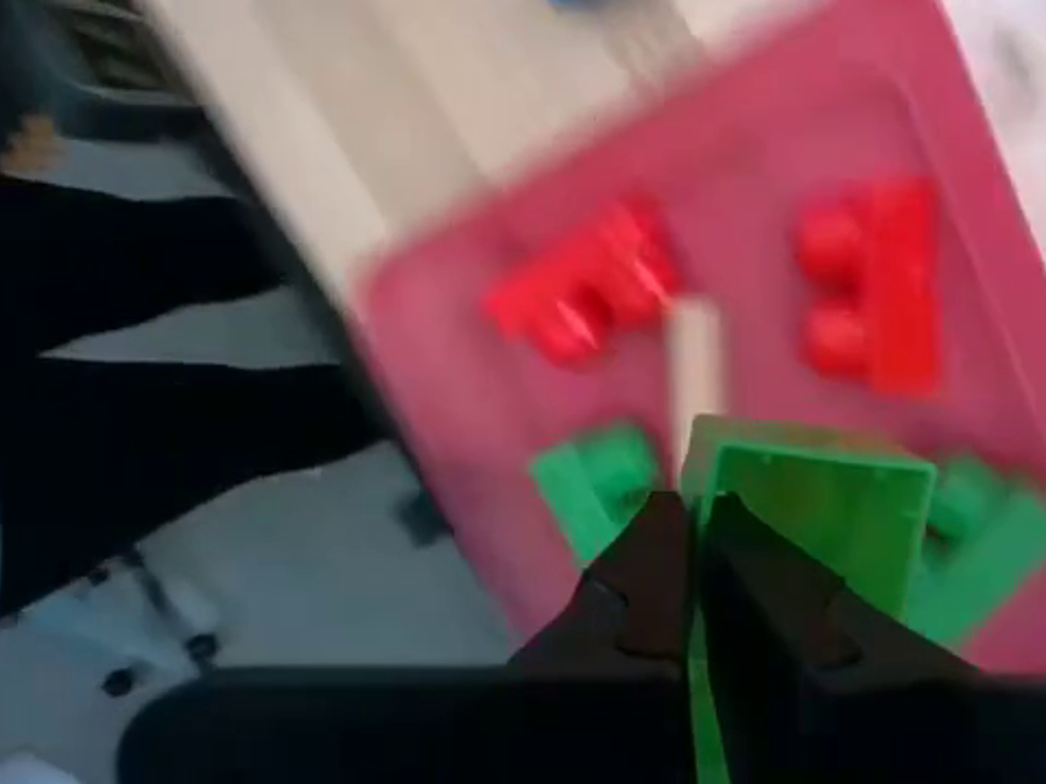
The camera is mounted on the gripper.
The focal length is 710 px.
Q1. If the robot picked up the red tray at (844, 105), which horizontal direction would it need to carry it to reach the red block at (597, 287)?
A1. left

Q2. Does the red block at (597, 287) have a width larger than 21 millimetres? Answer yes or no.
A2. yes

Q3. Keeping the green block at (597, 472) where it is, which way must the red tray at (844, 105) be moved to reach it, right or left?
A3. left

Q4. What vertical direction in the picture is the green block at (597, 472) from the red tray at (844, 105), up or down?
A4. down

